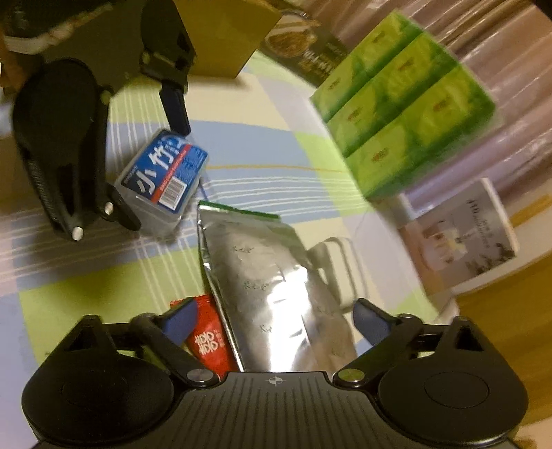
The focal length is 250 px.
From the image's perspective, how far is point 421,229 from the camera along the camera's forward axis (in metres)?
0.356

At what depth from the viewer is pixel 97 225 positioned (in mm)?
146

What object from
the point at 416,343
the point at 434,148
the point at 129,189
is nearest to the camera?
the point at 416,343

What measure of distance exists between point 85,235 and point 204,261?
86 mm

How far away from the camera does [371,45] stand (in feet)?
0.990

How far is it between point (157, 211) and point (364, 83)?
356 mm

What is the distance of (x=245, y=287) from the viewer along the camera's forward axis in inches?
5.97

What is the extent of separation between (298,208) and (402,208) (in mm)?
274

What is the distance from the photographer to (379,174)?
0.338m

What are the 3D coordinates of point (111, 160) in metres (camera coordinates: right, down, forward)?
(-0.130, -0.062, 0.169)

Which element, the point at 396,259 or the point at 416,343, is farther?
the point at 396,259

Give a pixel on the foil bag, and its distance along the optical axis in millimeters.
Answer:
(273, 276), 158 millimeters

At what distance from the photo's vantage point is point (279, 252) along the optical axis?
17.2 centimetres

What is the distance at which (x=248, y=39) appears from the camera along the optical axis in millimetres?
253

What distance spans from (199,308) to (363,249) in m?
0.222

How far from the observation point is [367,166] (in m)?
0.351

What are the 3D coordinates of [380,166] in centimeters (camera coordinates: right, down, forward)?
(15.1, -10.2, 33.5)

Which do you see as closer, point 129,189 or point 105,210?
point 105,210
